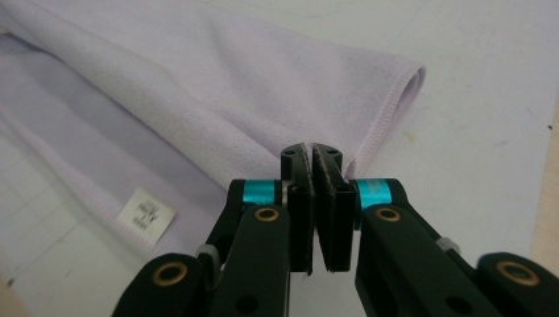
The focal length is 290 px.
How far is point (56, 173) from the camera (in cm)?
17.8
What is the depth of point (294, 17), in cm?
29.6
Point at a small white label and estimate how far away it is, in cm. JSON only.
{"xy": [143, 211], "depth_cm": 15.7}
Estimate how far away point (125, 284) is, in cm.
13.3
